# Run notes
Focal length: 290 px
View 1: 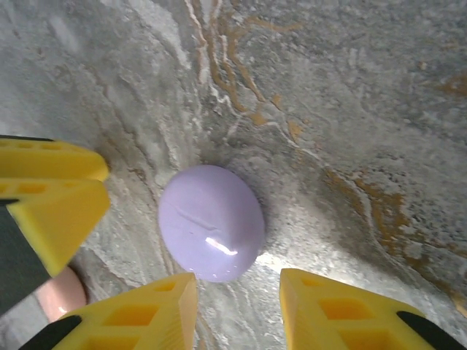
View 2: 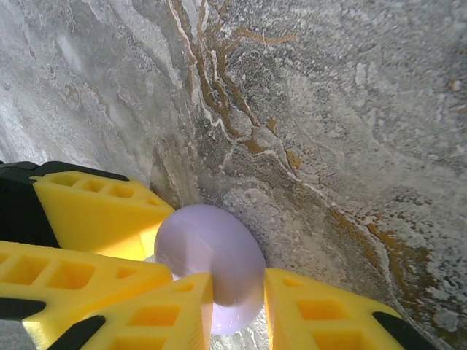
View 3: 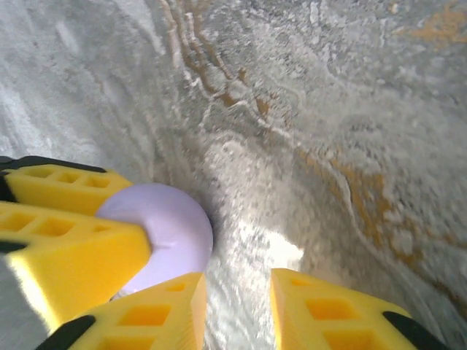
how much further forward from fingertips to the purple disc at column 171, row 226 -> 2.0 centimetres
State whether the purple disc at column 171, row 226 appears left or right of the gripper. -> Left
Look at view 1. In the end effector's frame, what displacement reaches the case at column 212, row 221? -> Left 0.9 centimetres / up 1.2 centimetres / forward 1.7 centimetres
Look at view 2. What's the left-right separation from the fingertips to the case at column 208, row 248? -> Left 1.0 centimetres
